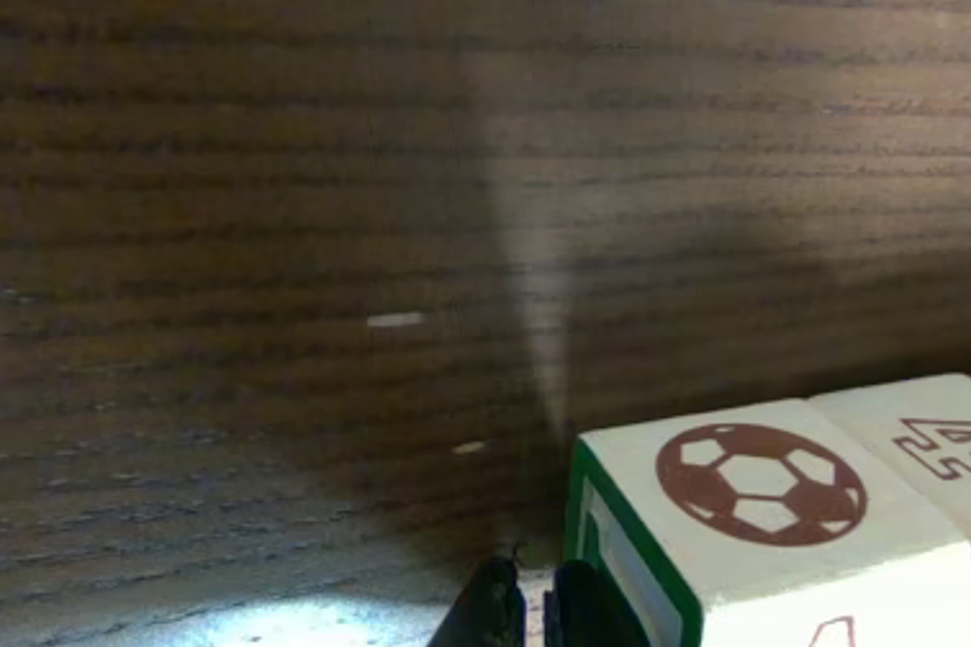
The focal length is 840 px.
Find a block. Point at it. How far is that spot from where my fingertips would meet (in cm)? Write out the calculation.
Where the fingertips would meet: at (530, 601), depth ≈ 9.5 cm
Block: at (784, 560), depth ≈ 7.6 cm
Forward = object depth − fingertip depth = 7.6 − 9.5 = -1.9 cm
Right of the fingertips ≈ 2.3 cm
Down from the fingertips ≈ -1.0 cm
Total distance = √(forward² + right² + down²) = √((-1.9)² + 2.3² + (-1.0)²) = 3.1 cm
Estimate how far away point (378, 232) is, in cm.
7.7
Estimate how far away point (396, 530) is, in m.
0.091
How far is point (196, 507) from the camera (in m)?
0.080
